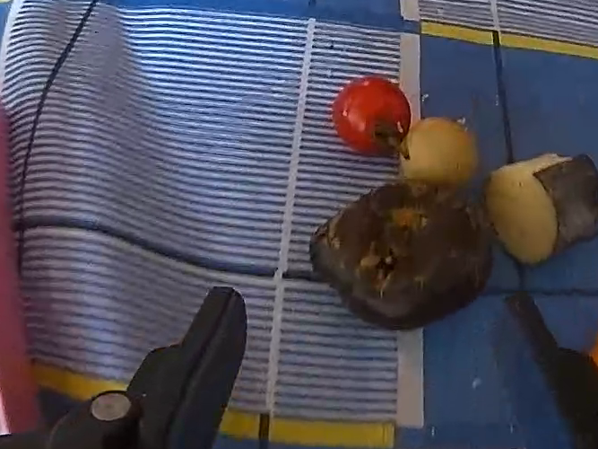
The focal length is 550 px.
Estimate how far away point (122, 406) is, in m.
0.068
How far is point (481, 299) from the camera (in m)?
0.166
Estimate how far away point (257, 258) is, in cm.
16.5
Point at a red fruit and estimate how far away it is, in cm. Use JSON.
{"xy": [368, 113], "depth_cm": 17.7}
